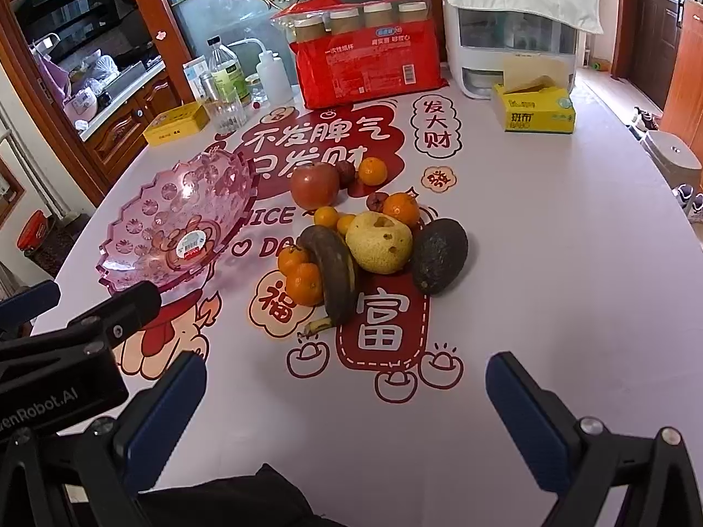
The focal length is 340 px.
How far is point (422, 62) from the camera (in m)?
0.567
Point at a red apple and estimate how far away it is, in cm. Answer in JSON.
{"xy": [312, 184], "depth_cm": 42.2}
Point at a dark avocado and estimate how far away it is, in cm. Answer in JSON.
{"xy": [441, 248], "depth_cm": 31.8}
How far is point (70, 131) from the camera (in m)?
0.991
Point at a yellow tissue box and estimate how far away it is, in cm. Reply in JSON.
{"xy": [547, 110], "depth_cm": 43.6}
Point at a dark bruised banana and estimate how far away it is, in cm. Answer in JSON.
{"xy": [324, 246], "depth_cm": 34.9}
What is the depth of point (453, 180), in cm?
44.1
